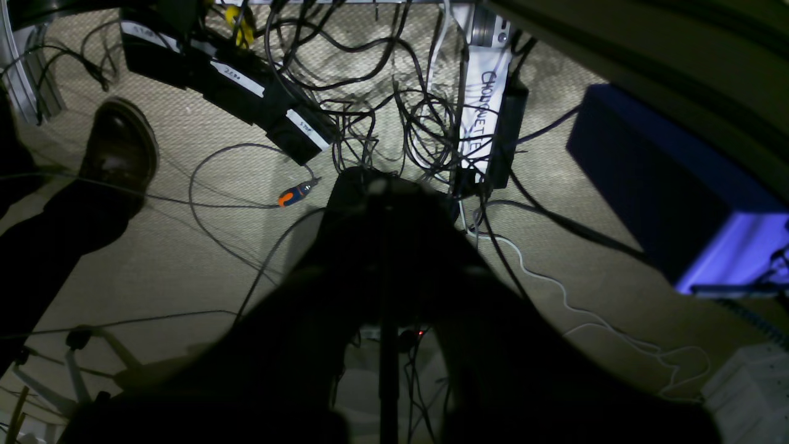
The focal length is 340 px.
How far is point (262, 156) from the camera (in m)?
0.68
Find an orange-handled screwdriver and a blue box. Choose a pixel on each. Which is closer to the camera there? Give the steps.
Orange-handled screwdriver: at (296, 194), depth: about 72.5 cm
Blue box: at (646, 185), depth: about 12.9 cm
Compare the depths: 12.9 < 72.5
Closer to the camera: blue box
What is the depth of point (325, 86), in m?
0.56
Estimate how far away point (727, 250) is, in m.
0.10
